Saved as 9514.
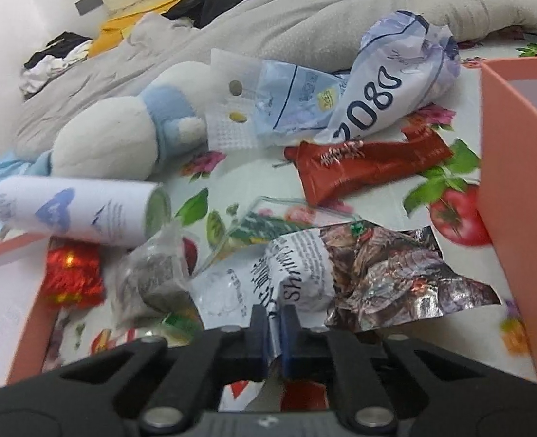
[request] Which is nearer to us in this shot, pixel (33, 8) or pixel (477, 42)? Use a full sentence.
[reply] Checking pixel (33, 8) against pixel (477, 42), the one with less depth is pixel (477, 42).
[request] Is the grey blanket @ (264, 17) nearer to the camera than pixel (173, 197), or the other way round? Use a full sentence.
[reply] Pixel (173, 197) and the grey blanket @ (264, 17) differ in depth, and the closer of them is pixel (173, 197).
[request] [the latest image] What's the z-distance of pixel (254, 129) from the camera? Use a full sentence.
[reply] The estimated depth of pixel (254, 129) from the camera is 14.7 in.
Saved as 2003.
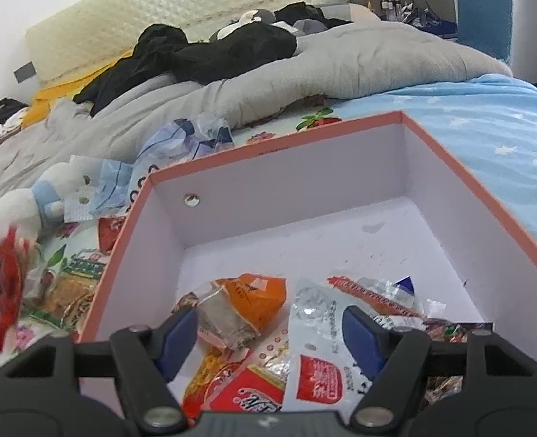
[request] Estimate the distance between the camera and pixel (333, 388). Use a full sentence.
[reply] The distance from the camera to pixel (333, 388) is 7.2 in.
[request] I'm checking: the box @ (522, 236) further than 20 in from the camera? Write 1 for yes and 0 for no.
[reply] 0
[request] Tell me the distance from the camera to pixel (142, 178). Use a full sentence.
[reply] Pixel (142, 178) is at a depth of 21.1 in.
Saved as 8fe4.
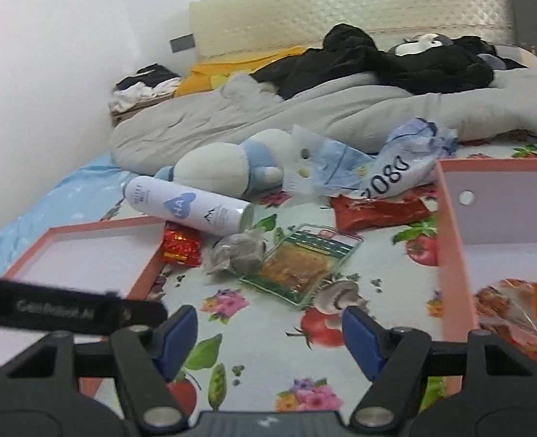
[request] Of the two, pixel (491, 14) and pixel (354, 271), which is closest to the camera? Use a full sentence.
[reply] Between pixel (491, 14) and pixel (354, 271), the one more in the foreground is pixel (354, 271).
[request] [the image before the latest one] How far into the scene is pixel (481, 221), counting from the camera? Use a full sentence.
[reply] Relative to the camera, pixel (481, 221) sits at a depth of 9.6 in.
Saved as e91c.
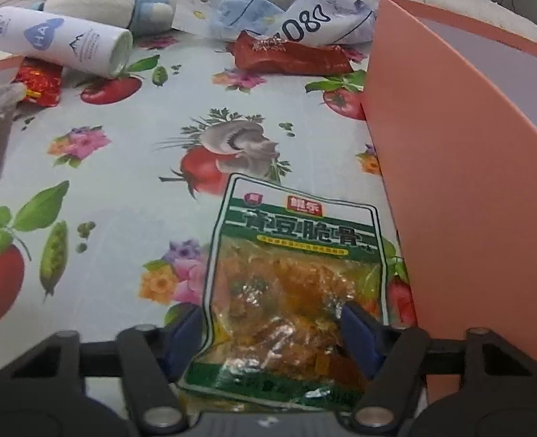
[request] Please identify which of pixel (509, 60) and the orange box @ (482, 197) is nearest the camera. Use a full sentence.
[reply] Of pixel (509, 60) and the orange box @ (482, 197), the shallower in depth is the orange box @ (482, 197).
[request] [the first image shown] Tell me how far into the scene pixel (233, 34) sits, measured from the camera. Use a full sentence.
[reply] Relative to the camera, pixel (233, 34) sits at a depth of 18.5 in.
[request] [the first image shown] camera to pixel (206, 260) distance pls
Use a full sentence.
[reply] The z-distance from the camera to pixel (206, 260) is 11.2 in.
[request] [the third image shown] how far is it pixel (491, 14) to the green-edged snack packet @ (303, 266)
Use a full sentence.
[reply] Measured in 3D, the distance from pixel (491, 14) to the green-edged snack packet @ (303, 266) is 74.4 in.
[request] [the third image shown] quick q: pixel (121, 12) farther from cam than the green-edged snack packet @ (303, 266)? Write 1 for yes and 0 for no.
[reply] 1
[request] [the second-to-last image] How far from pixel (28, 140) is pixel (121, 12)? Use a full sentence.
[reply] The Euclidean distance from pixel (121, 12) to pixel (28, 140) measures 43.3 in.
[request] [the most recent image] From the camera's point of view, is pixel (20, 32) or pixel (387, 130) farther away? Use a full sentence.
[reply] Of the pair pixel (387, 130) and pixel (20, 32), the one farther out is pixel (20, 32).
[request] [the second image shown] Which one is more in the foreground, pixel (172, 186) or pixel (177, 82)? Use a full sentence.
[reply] From the camera's viewpoint, the closer of pixel (172, 186) and pixel (177, 82) is pixel (172, 186).
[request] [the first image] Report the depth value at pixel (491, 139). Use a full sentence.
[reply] Measured from the camera, pixel (491, 139) is 7.5 in away.
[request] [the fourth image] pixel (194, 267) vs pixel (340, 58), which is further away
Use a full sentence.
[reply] Given pixel (194, 267) and pixel (340, 58), the farther one from the lens is pixel (340, 58).
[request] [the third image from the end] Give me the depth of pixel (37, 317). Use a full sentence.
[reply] The scene depth at pixel (37, 317) is 16.4 in.
